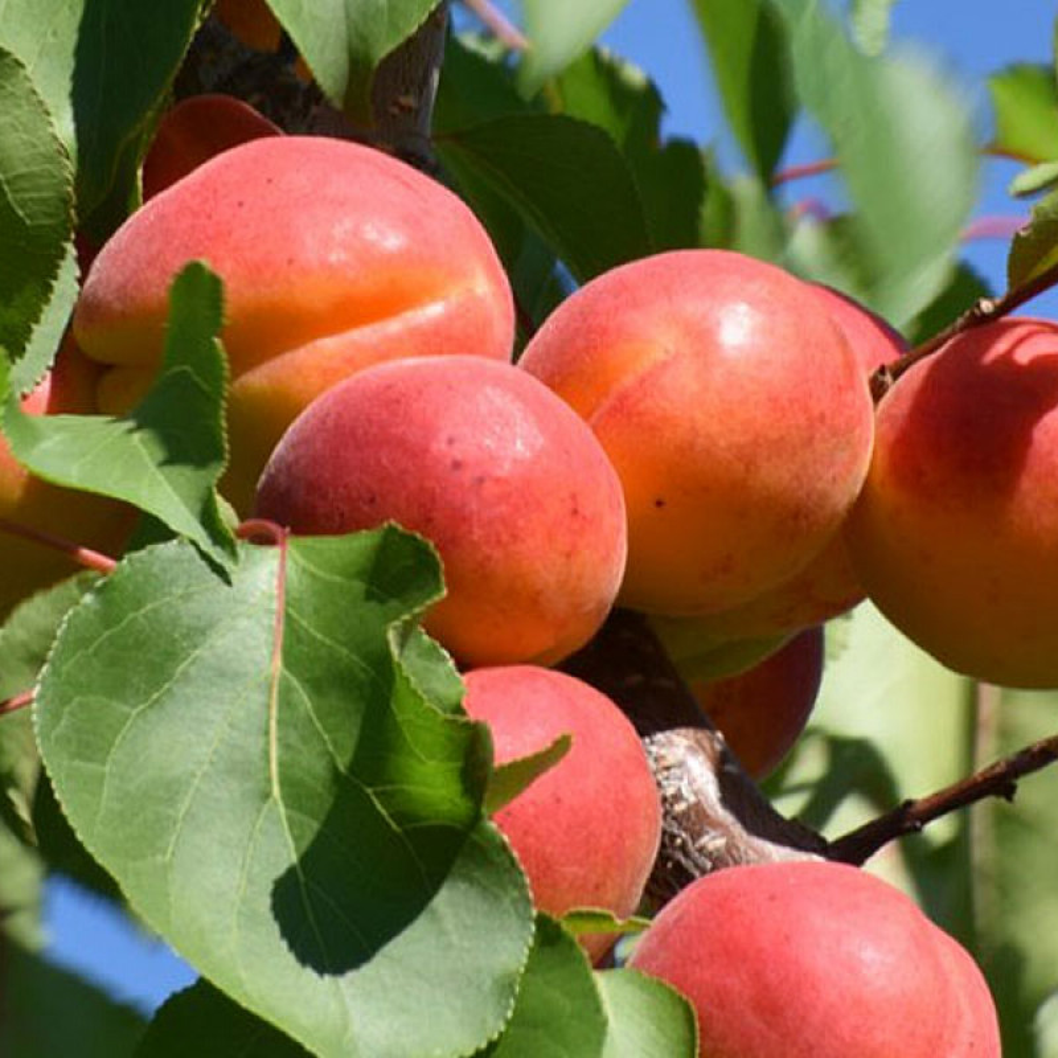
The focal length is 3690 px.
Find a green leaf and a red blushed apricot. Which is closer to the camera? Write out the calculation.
Green leaf: pixel (558, 185), depth: about 53.9 cm
Red blushed apricot: pixel (296, 279), depth: about 44.1 cm
Comparison: 44.1 < 53.9
Closer: red blushed apricot
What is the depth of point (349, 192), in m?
0.446
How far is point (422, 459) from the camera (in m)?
0.420
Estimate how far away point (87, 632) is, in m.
0.400
